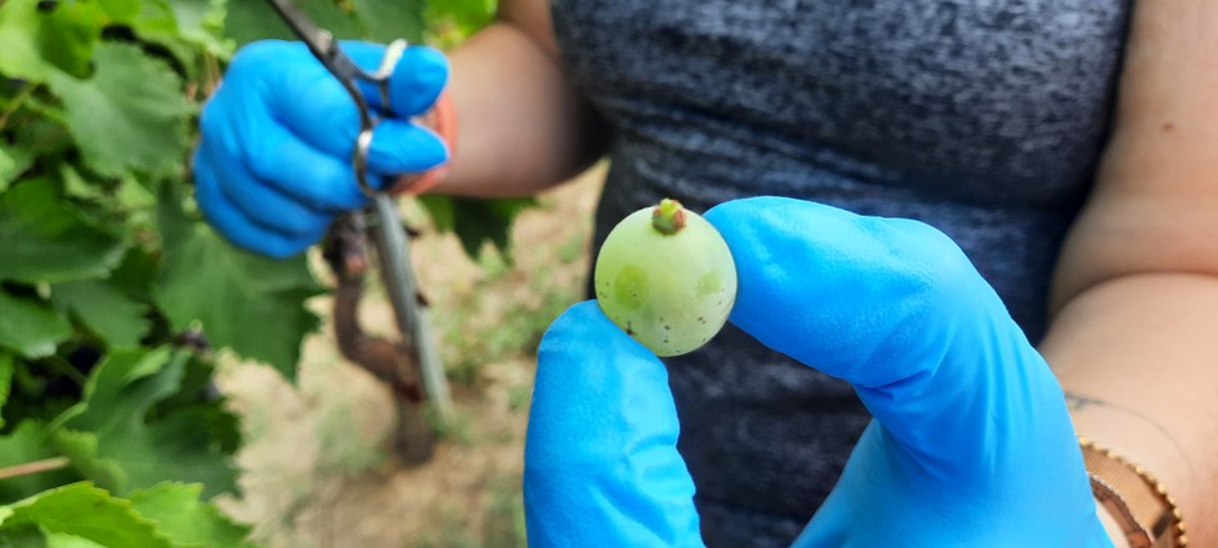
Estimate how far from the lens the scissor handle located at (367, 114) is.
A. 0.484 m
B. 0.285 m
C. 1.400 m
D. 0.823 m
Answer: A
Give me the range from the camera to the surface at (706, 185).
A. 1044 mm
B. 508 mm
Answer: B
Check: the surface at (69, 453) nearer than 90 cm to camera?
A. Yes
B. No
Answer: A
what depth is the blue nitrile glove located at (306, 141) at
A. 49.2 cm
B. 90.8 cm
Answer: A
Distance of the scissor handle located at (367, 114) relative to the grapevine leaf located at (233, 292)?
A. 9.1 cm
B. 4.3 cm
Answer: A
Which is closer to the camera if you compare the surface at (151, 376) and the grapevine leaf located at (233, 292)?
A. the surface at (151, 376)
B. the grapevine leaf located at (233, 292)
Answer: A
